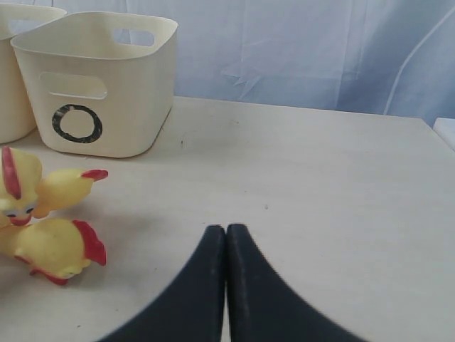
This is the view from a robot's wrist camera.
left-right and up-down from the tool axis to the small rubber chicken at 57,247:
13.8 centimetres left, 10.2 centimetres down.
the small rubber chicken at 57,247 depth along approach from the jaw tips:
15.0 centimetres.
